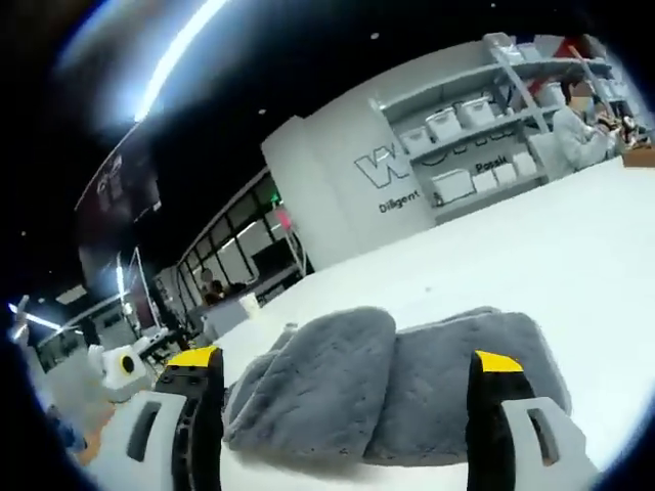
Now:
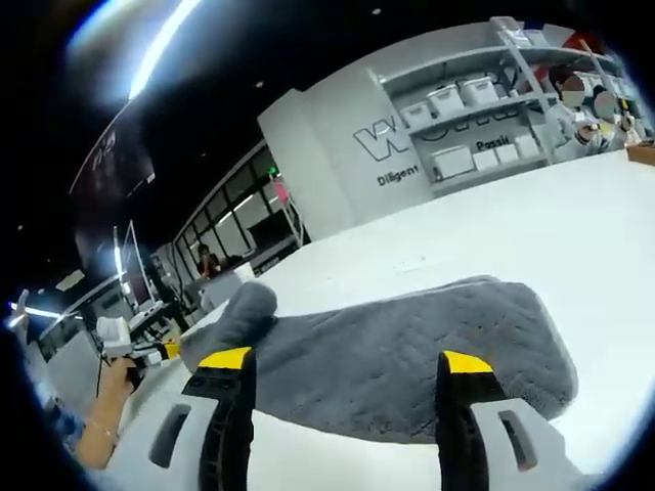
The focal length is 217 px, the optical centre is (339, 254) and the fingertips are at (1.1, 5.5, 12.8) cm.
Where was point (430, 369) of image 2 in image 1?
[438, 397]
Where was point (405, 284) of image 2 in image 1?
[412, 317]
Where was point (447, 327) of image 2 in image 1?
[453, 360]
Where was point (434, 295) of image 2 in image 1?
[441, 328]
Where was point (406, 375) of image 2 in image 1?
[414, 405]
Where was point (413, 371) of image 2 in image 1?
[421, 401]
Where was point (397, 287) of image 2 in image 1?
[404, 321]
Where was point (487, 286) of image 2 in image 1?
[491, 318]
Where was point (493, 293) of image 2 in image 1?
[498, 325]
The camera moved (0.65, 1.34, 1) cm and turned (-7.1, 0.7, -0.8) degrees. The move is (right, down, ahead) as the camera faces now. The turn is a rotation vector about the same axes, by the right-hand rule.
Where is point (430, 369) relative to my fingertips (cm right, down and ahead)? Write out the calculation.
In image 1: (438, 397)
Lens distortion: too large to triangulate
Depth by eye ≈ 14.3 cm
Right of the camera ≈ 7.2 cm
Down from the camera ≈ 9.1 cm
Offset = (right, down, depth) - fingertips = (7.2, 9.1, 14.3) - (1.1, 5.5, 12.8) = (6.1, 3.6, 1.5) cm
If I closed now, would that point be between the fingertips? no
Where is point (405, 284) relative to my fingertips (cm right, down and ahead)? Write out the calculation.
In image 1: (412, 317)
Lens distortion: small
With the camera's turn undone = (412, 317) rotated by (7.1, -0.7, 0.8) degrees = (406, 289)
Parallax in y = 289 - 284 = 5 px, too small to triangulate
Depth by eye ≈ 30.3 cm
Right of the camera ≈ 9.6 cm
Down from the camera ≈ 4.4 cm
Offset = (right, down, depth) - fingertips = (9.6, 4.4, 30.3) - (1.1, 5.5, 12.8) = (8.5, -1.1, 17.5) cm
If I closed now, would that point be between the fingertips? no
